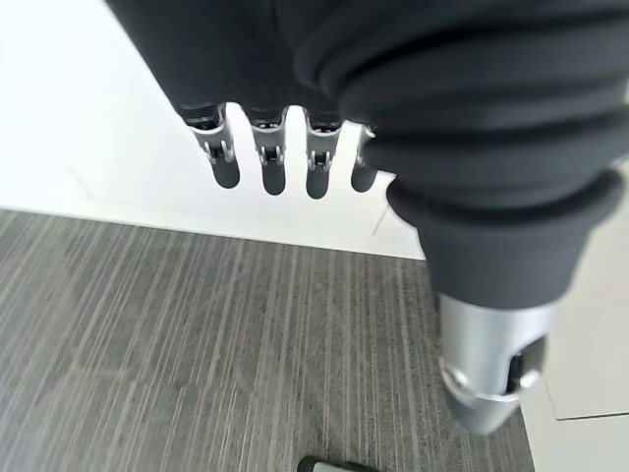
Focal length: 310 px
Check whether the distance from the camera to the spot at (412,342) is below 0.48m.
no
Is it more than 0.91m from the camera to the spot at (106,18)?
no
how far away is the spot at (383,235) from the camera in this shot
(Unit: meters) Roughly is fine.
0.82m
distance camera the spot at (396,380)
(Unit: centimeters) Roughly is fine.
70cm
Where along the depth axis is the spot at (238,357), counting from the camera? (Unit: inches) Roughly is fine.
27in
